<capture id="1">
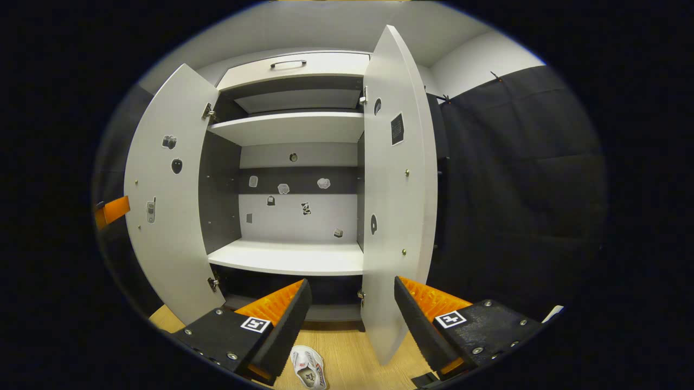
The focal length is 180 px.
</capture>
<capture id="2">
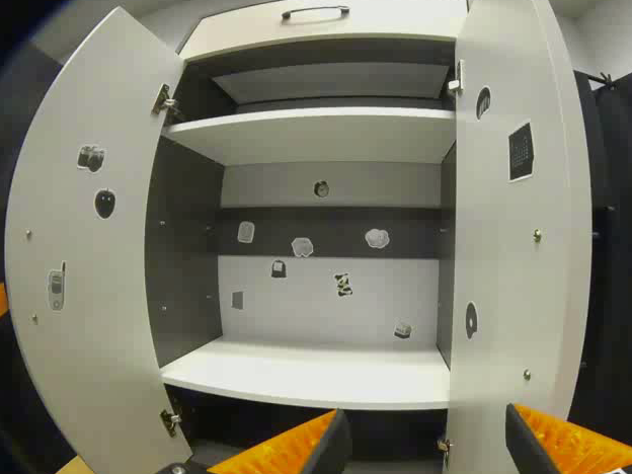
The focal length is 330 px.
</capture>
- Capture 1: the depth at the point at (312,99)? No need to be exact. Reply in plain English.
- Its depth is about 52 centimeters.
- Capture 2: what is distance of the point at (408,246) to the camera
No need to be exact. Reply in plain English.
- 62 centimeters or so.
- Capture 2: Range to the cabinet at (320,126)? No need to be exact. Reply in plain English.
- I'd estimate 47 centimeters.
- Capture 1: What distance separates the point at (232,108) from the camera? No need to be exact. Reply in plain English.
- The depth is 43 centimeters.
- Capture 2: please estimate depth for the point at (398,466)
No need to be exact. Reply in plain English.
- It's roughly 42 centimeters from the lens.
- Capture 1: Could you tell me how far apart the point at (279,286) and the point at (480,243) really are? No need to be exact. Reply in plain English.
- I'd say 95 centimeters.
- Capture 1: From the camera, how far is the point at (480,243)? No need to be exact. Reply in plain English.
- About 66 centimeters.
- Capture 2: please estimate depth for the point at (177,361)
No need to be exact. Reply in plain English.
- About 50 centimeters.
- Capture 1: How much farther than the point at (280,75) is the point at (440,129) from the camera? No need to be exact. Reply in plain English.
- Estimated 41 centimeters.
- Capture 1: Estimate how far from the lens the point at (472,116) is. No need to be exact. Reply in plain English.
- I'd estimate 70 centimeters.
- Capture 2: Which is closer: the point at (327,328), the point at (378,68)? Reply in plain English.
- It looks like the point at (378,68) is nearer.
